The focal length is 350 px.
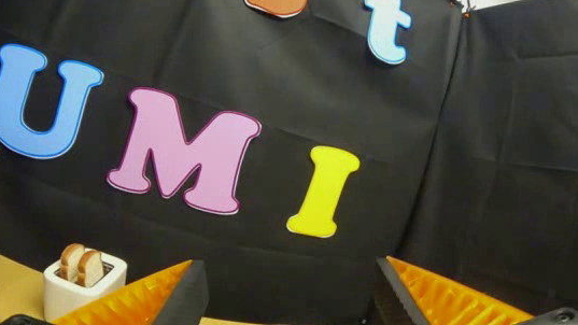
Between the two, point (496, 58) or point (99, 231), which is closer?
point (99, 231)

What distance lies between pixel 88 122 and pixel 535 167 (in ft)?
3.962

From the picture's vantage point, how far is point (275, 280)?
3.246 feet

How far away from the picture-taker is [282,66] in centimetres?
96.0

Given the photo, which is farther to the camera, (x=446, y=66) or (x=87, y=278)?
(x=446, y=66)

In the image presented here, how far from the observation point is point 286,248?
39.07 inches

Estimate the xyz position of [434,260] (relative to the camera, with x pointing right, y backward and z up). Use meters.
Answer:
(0.441, -0.971, -0.361)

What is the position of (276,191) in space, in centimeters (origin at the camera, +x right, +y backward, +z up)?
(-3.6, -97.1, -9.2)

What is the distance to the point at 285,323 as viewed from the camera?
1.010 meters

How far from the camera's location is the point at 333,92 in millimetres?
1010

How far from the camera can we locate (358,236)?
1.061m

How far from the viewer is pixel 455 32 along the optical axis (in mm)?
1199

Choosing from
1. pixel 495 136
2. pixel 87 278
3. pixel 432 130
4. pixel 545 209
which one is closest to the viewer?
pixel 87 278

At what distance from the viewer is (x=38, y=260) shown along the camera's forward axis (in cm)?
77.2

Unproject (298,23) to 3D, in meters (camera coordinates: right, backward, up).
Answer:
(0.030, -0.973, 0.475)

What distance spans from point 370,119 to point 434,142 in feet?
0.917

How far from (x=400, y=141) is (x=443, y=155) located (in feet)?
0.556

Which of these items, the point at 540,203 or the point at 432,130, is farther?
the point at 432,130

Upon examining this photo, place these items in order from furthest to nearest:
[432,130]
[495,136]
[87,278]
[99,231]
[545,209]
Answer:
[432,130] → [495,136] → [99,231] → [545,209] → [87,278]

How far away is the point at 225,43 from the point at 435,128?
2.528ft

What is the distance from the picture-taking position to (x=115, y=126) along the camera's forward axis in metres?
0.828

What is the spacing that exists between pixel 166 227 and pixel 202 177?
19.1 cm

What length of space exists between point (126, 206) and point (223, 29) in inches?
24.23
